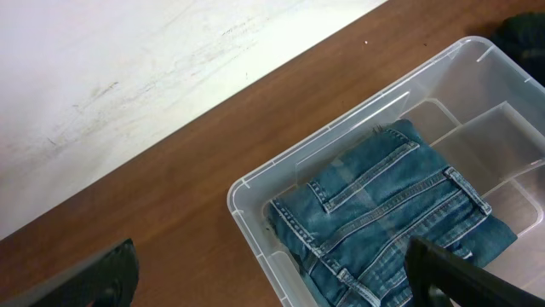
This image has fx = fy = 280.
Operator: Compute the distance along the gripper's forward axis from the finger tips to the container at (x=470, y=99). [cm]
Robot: 33.1
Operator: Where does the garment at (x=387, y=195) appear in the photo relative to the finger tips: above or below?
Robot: above
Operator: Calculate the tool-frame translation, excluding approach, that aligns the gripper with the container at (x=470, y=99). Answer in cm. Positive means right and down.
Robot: 29.4, 3.4
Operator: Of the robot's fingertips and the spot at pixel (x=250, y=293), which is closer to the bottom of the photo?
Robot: the spot at pixel (x=250, y=293)
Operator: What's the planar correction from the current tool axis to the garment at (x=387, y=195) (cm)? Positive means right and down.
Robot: 14.3, 12.6
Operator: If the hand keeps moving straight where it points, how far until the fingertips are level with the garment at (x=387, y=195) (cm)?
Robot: 21.6
